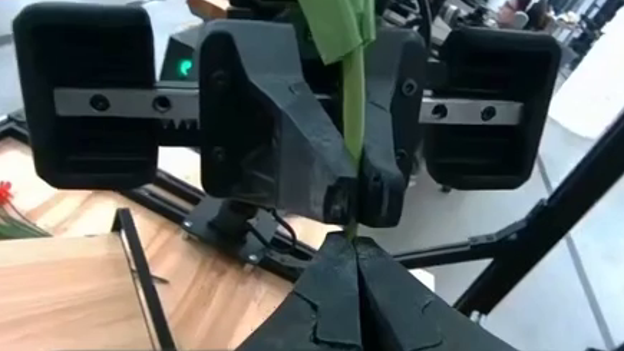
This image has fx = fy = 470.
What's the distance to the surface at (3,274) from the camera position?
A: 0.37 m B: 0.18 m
A
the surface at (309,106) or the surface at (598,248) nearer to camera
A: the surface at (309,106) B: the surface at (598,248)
A
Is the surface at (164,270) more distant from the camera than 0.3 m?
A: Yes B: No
A
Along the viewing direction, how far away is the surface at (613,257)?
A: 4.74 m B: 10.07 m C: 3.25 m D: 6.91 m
C
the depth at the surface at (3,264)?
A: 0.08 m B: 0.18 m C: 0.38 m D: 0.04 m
C
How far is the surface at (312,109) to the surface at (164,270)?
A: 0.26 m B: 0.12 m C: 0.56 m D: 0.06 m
C
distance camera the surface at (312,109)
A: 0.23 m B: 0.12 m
B
